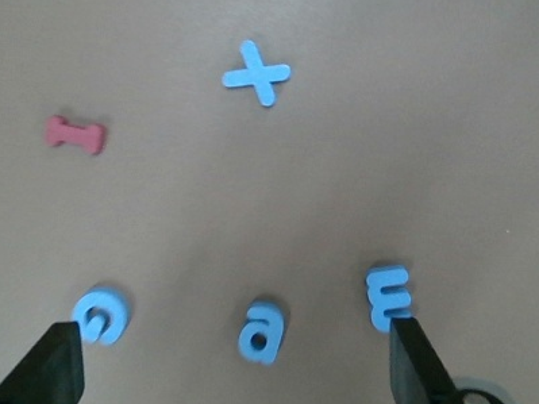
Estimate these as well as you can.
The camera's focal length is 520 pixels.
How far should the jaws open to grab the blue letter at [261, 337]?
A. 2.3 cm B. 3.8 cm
A
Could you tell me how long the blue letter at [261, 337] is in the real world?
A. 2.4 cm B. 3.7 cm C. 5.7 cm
B
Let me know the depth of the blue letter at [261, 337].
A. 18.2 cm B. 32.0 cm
B
